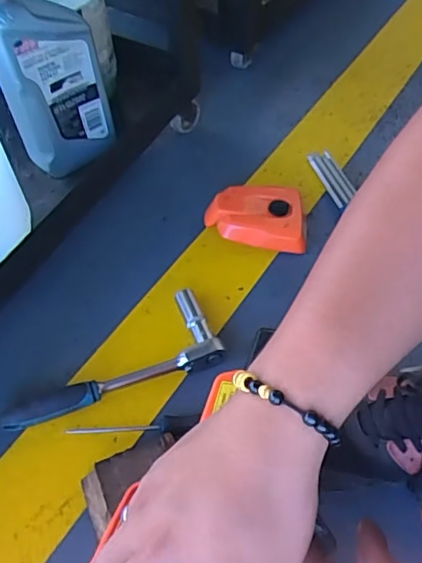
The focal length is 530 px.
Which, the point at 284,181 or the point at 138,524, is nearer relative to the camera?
the point at 138,524

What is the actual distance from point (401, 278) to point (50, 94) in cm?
48.2

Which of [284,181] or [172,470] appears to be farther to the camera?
[284,181]

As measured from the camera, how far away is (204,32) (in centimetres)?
83.7

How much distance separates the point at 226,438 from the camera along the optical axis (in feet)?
0.84

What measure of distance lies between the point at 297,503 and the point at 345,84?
80.7 cm

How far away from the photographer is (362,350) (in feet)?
0.85

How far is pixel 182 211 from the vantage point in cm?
75.1

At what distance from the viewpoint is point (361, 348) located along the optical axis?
25.7cm

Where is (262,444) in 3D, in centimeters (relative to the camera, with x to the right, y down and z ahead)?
(2.4, 7.6, 24.6)

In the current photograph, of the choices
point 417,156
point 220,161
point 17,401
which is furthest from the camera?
point 220,161

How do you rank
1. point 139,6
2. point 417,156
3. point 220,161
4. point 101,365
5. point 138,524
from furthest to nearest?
point 139,6 → point 220,161 → point 101,365 → point 417,156 → point 138,524

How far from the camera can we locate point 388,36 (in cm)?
100.5

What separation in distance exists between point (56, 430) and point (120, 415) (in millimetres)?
66

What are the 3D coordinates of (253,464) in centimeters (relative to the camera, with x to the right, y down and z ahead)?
(2.0, 8.5, 24.3)

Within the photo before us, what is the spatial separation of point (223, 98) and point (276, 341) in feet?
2.15

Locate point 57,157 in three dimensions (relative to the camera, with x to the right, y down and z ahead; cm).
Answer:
(-18.2, -14.6, 64.6)

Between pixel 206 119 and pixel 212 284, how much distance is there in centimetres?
30.0

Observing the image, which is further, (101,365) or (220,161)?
(220,161)

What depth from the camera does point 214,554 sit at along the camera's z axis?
22.8 cm

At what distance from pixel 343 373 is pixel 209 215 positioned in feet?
1.57

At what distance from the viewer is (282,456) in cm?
24.3

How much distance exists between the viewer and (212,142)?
2.713 feet
